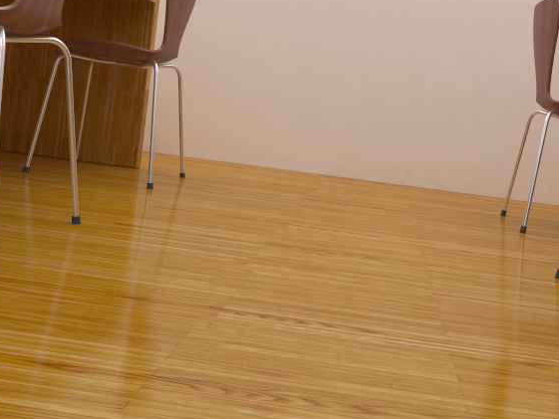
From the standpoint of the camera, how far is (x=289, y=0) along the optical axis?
3626 millimetres

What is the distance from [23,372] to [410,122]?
289 cm

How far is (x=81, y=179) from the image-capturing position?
251 cm

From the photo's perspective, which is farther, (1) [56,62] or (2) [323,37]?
(2) [323,37]

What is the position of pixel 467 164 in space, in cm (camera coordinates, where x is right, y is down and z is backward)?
(78, -18, -362)

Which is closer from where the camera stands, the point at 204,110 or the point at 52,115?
the point at 52,115

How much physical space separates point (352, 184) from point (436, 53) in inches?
27.1

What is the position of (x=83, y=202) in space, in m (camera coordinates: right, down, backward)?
(-0.46, -0.02, -2.08)

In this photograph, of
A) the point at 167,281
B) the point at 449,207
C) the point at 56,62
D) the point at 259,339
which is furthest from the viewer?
the point at 449,207

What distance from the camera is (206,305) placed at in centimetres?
125

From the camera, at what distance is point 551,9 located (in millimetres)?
2491

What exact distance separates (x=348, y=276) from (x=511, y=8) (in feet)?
7.59

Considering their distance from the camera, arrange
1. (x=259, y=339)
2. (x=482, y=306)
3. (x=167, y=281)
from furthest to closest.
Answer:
(x=482, y=306), (x=167, y=281), (x=259, y=339)

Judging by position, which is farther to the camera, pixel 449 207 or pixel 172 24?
pixel 449 207

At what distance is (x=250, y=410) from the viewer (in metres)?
0.87

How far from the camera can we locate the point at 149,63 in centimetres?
255

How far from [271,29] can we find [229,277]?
2356 millimetres

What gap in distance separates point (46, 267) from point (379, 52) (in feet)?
8.12

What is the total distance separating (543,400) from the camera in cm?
100

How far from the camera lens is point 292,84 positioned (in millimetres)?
3663

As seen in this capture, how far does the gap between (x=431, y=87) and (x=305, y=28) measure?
0.58m

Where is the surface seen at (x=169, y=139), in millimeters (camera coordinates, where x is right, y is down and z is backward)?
(-462, -296, -3749)

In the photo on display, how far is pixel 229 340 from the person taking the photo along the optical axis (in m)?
1.09
